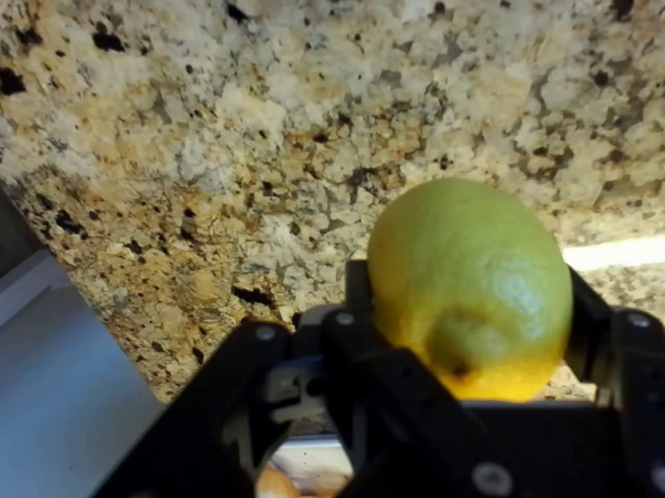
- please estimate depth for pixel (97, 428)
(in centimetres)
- About 116.8 cm from the camera.
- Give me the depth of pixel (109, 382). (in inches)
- Close to 50.5 in.
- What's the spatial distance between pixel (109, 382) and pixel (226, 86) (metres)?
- Looks like 1.198 m.
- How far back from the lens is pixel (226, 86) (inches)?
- Approximately 10.6 in.
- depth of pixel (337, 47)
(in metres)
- 0.240 m from the camera.
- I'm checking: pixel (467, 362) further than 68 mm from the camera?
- Yes
